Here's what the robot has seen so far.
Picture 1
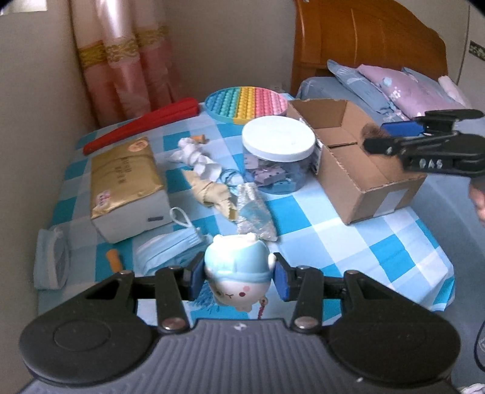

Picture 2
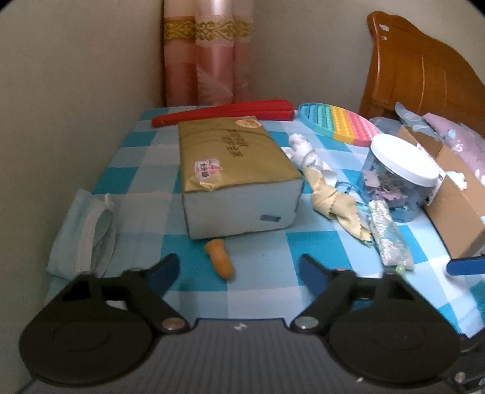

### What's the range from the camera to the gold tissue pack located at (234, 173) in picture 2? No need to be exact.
6 in

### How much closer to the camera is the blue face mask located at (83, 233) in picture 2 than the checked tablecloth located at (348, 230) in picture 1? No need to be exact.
4 in

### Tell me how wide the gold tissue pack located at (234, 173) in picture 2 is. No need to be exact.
4 in

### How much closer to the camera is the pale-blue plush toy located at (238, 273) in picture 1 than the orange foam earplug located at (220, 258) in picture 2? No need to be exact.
2 in

